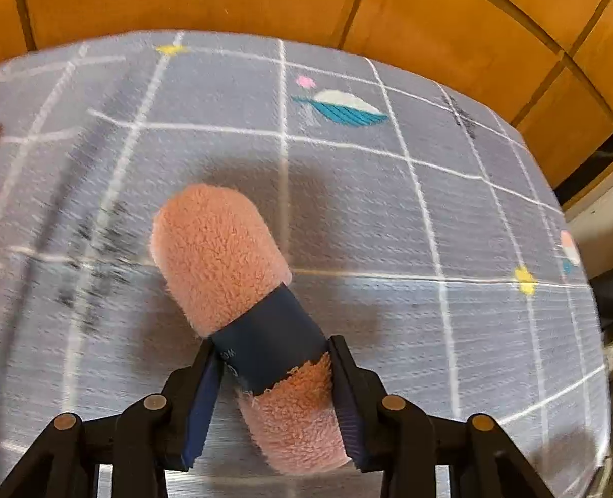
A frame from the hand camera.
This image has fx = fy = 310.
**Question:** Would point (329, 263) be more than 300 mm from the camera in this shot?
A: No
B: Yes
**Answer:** A

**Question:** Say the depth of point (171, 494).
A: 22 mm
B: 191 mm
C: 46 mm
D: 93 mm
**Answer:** D

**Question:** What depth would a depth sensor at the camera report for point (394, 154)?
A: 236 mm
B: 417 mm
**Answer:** A

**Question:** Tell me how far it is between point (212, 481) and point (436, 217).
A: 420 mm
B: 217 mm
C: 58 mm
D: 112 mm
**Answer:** B

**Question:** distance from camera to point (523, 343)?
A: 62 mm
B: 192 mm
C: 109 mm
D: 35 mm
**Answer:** B

